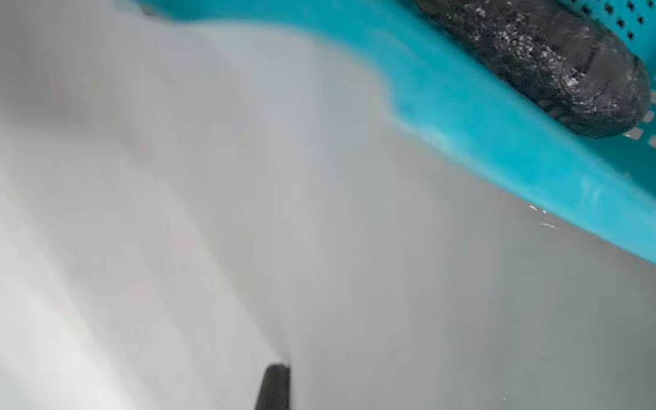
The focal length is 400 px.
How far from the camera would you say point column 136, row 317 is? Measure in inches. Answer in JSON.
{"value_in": 6.5}
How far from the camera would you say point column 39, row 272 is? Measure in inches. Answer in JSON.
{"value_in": 5.4}
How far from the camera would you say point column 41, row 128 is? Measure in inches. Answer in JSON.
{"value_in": 4.6}
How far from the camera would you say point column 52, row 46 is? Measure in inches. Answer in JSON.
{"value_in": 4.3}
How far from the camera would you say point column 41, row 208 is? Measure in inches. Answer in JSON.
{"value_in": 5.0}
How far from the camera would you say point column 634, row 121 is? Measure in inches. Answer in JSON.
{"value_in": 7.9}
